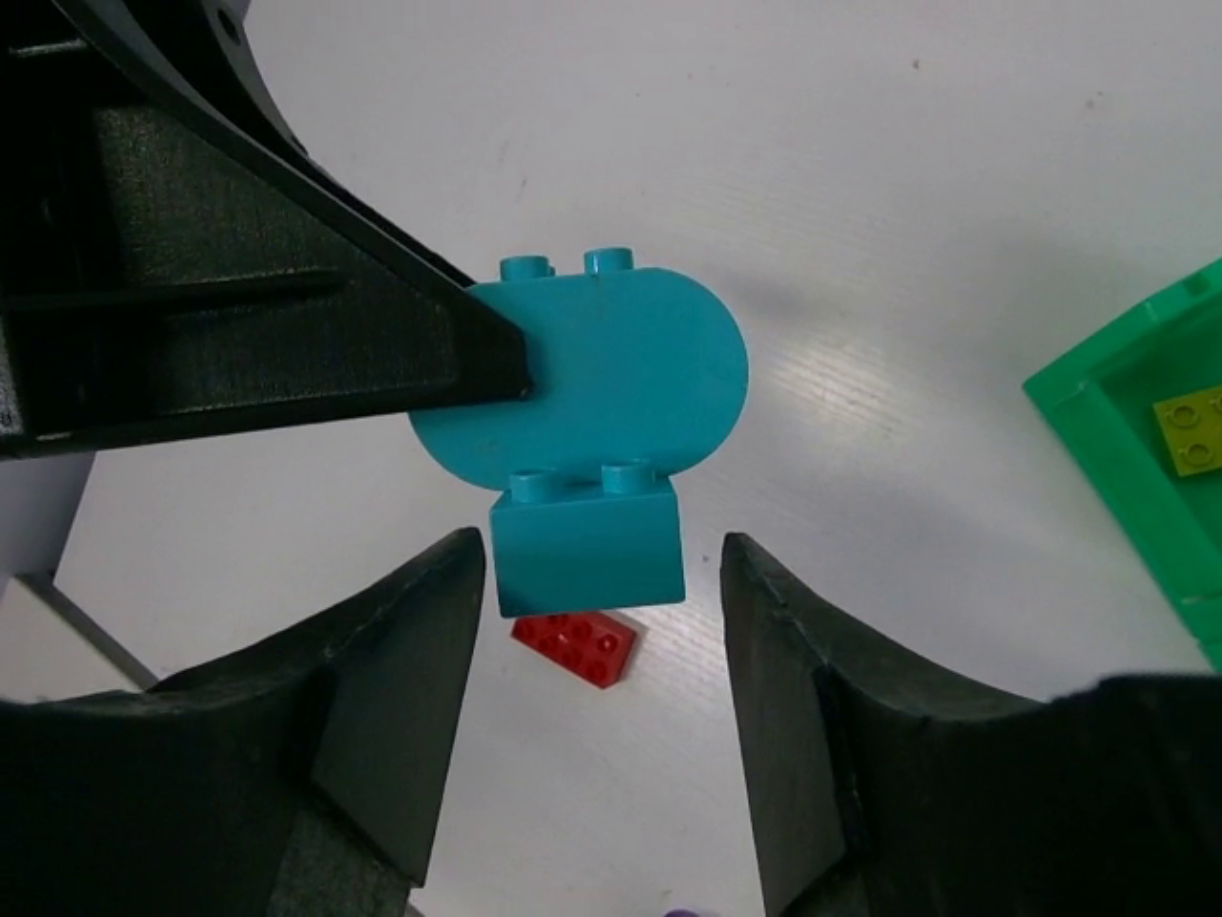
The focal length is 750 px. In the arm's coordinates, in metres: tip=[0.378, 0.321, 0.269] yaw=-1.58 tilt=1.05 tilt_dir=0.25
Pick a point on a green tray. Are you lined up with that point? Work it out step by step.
Green tray: pixel (1177, 545)
Where the gripper would land, going straight down: (599, 547)
Offset right in the image ≈ 0.138 m
Offset up in the image ≈ 0.000 m
Image right, in the arm's axes = (cos(yaw), sin(yaw)) = (cos(-1.58), sin(-1.58)) = (-0.009, -1.000)
Image up, in the arm's axes = (-sin(yaw), cos(yaw)) = (1.000, -0.009)
Move = offset right × image right + offset up × image up = 0.138 × (-0.009, -1.000) + 0.000 × (1.000, -0.009) = (-0.001, -0.138) m
Target = tip + move = (0.378, 0.321) + (-0.001, -0.138) = (0.377, 0.183) m
Length of the move = √((-0.001)² + (-0.138)²) = 0.138 m
Lined up (within 0.02 m)? 0.138 ≥ 0.02, so no
